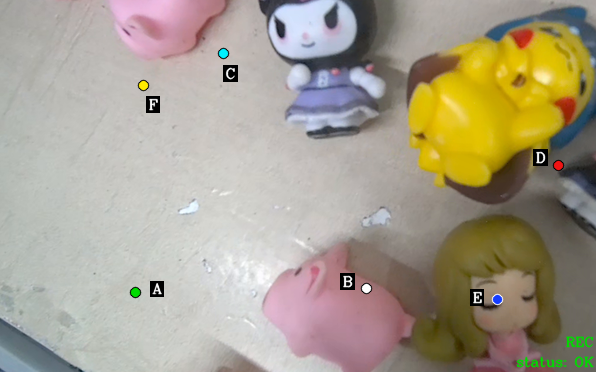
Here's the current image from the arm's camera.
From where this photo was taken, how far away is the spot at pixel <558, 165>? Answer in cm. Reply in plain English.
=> Looking through the camera, the spot at pixel <558, 165> is about 12.0 centimeters away.
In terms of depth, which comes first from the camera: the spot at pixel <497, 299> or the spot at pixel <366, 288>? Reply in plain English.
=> Between the spot at pixel <497, 299> and the spot at pixel <366, 288>, the one that comes first in depth is the spot at pixel <497, 299>.
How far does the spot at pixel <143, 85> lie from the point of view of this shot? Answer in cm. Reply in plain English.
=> The scene depth at the spot at pixel <143, 85> is 18.9 centimeters.
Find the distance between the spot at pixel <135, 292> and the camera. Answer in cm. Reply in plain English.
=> Relative to the camera, the spot at pixel <135, 292> sits at a depth of 18.8 centimeters.
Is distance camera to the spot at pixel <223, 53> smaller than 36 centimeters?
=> Yes
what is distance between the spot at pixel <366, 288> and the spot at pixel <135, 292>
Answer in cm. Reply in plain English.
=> From the spot at pixel <366, 288> to the spot at pixel <135, 292> it is 10.9 centimeters.
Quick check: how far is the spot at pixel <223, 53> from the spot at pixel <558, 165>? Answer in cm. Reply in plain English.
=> Between the spot at pixel <223, 53> and the spot at pixel <558, 165>, the distance is 13.7 centimeters.
